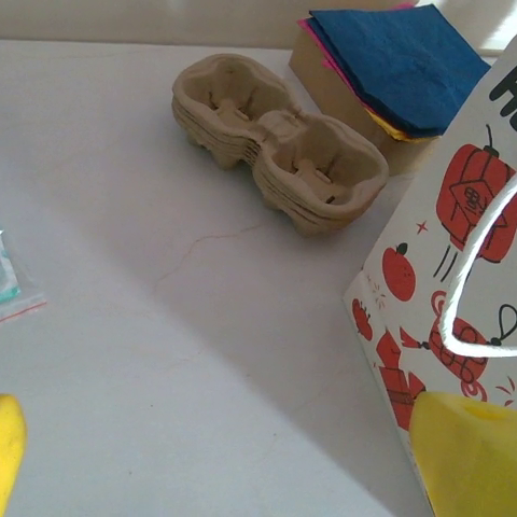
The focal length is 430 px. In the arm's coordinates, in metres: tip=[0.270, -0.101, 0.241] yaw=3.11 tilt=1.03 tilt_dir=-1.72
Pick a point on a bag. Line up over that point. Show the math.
Bag: at (439, 247)
Spot straight below the gripper: (155, 492)
Offset right in the image ≈ 0.158 m
Offset up in the image ≈ 0.123 m
Image right, in the arm's axes = (cos(yaw), sin(yaw)) = (cos(3.11), sin(3.11)) = (-1.000, 0.032)
Image up, in the arm's axes = (-sin(yaw), cos(yaw)) = (-0.032, -1.000)
Move = offset right * image right + offset up * image up = 0.158 * (-1.000, 0.032) + 0.123 * (-0.032, -1.000) = (-0.162, -0.118) m
Goal = tip + move = (0.270, -0.101) + (-0.162, -0.118) = (0.108, -0.219) m
Length of the move = sqrt((-0.162)^2 + (-0.118)^2) = 0.200 m
Lined up already (within 0.02 m)? 0.200 >= 0.02, so no
